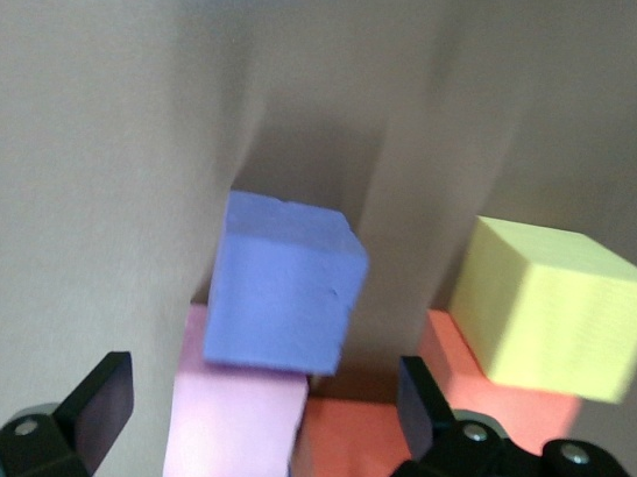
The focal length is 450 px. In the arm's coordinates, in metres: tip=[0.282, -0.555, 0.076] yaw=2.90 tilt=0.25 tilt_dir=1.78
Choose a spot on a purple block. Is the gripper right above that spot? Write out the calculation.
Purple block: at (282, 284)
Where the gripper would land: (264, 351)
Offset right in the image ~ 0.008 m
Offset up in the image ~ 0.030 m
Image right, in the arm's axes = (cos(yaw), sin(yaw)) = (cos(2.90), sin(2.90)) = (-0.971, 0.239)
Image up, in the arm's axes = (-sin(yaw), cos(yaw)) = (-0.239, -0.971)
Move = offset right * image right + offset up * image up = 0.008 * (-0.971, 0.239) + 0.030 * (-0.239, -0.971) = (-0.015, -0.027) m
New position = tip + move = (0.282, -0.555) + (-0.015, -0.027) = (0.267, -0.582) m
Length of the move = sqrt((-0.015)**2 + (-0.027)**2) = 0.031 m
Lined up (within 0.02 m)? 0.031 >= 0.02, so no
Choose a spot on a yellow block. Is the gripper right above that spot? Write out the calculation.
Yellow block: at (552, 308)
Where the gripper would land: (264, 351)
Offset right in the image ~ 0.123 m
Offset up in the image ~ 0.007 m
Image right, in the arm's axes = (cos(yaw), sin(yaw)) = (cos(2.90), sin(2.90)) = (-0.971, 0.239)
Image up, in the arm's axes = (-sin(yaw), cos(yaw)) = (-0.239, -0.971)
Move = offset right * image right + offset up * image up = 0.123 * (-0.971, 0.239) + 0.007 * (-0.239, -0.971) = (-0.121, 0.023) m
New position = tip + move = (0.282, -0.555) + (-0.121, 0.023) = (0.161, -0.532) m
Length of the move = sqrt((-0.121)**2 + 0.023**2) = 0.123 m
Lined up (within 0.02 m)? 0.123 >= 0.02, so no
